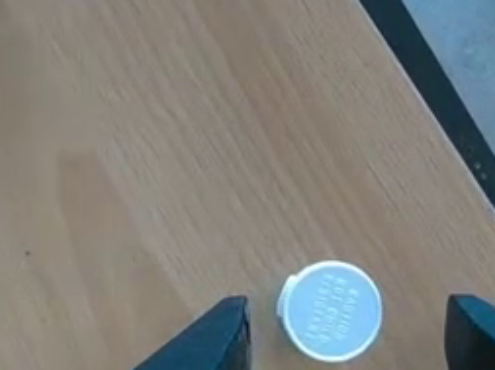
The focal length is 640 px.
What's the minimum gripper opening that fits around the white-capped bottle?

Around 1.1 inches.

